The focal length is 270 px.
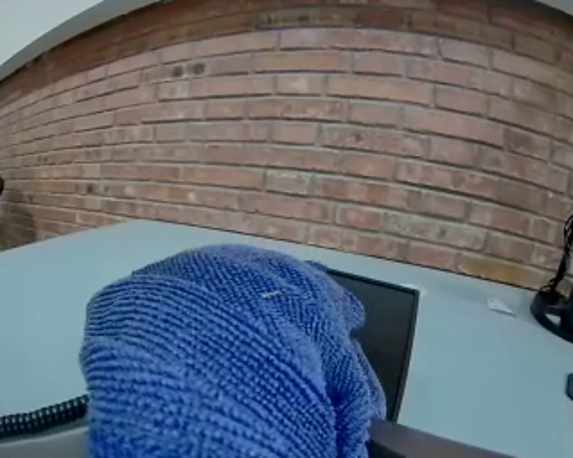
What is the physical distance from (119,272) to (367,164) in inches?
21.50

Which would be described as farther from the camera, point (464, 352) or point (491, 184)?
point (491, 184)

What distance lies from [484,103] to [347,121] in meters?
0.312

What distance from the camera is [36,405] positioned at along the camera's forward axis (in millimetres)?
122

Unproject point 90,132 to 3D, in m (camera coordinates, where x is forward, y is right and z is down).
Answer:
(0.828, -0.694, -0.372)

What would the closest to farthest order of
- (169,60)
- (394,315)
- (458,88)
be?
(394,315), (458,88), (169,60)

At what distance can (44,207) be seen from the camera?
973 millimetres

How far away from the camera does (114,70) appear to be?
765mm

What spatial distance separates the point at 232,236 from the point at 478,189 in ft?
1.943

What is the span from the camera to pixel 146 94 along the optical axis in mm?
741

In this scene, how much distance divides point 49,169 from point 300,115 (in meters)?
1.087

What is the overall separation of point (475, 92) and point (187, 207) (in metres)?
0.776

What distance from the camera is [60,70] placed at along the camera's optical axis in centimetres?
84.5

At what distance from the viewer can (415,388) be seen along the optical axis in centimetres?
20.7

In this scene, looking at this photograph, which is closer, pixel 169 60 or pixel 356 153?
pixel 356 153

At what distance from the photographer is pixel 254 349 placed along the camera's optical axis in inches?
2.32

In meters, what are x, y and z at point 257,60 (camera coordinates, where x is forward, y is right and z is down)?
(0.638, -0.066, -0.427)

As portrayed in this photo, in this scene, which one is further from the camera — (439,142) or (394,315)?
(439,142)

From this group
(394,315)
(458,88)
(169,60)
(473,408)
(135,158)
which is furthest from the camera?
(135,158)

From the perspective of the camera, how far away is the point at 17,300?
24.7cm

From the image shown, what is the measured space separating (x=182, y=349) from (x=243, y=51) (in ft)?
2.520

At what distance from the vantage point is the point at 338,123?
612mm

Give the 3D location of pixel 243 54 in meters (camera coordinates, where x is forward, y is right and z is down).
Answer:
(0.645, -0.103, -0.451)
